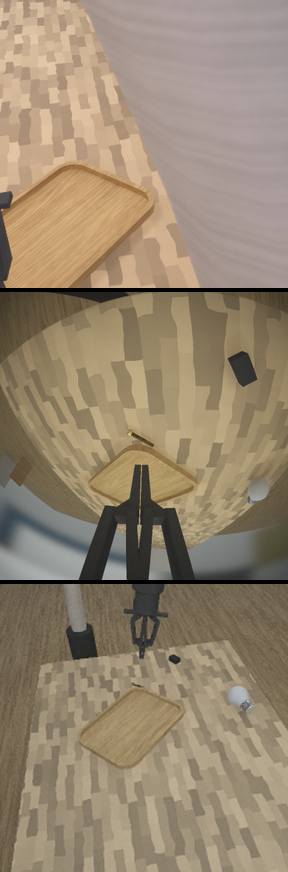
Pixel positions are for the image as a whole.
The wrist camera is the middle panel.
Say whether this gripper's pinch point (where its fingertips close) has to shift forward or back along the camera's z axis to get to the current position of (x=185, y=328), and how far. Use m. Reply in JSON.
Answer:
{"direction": "back", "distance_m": 0.023}

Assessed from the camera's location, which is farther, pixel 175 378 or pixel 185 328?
pixel 175 378

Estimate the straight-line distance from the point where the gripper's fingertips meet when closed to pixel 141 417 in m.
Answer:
0.078

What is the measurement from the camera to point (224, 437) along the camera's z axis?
7.05 inches

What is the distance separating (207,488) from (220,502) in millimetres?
98

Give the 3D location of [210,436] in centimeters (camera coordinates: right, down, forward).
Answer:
(9.0, 0.1, 18.3)

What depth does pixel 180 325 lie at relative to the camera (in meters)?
0.103

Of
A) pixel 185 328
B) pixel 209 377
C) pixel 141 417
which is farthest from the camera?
pixel 141 417

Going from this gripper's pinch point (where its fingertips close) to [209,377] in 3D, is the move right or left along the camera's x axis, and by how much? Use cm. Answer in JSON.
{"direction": "right", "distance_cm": 7.1}

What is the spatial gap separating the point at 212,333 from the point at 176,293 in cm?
5.1

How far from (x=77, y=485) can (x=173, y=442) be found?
0.319 meters

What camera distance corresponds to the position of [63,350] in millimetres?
131

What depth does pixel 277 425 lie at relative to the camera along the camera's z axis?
0.146 m

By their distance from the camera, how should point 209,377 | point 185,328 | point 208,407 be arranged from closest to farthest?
point 185,328, point 209,377, point 208,407

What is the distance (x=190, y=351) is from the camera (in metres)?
0.119

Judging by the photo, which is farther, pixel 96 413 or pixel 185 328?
pixel 96 413

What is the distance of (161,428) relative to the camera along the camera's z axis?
18.8cm

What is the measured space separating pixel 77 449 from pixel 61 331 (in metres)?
0.199

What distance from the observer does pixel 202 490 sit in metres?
0.277

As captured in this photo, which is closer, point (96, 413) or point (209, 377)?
point (209, 377)

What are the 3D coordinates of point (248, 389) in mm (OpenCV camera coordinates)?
(120, -54, 128)

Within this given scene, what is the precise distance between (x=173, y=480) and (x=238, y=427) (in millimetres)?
153

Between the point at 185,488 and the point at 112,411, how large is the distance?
21.1cm

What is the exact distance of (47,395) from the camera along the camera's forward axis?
0.585 feet

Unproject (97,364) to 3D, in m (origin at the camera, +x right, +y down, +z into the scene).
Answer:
(-0.052, -0.080, 0.142)

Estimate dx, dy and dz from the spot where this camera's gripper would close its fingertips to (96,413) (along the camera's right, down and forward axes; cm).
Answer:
(-6.4, -6.3, 6.2)

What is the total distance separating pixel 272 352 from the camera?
9.2 cm
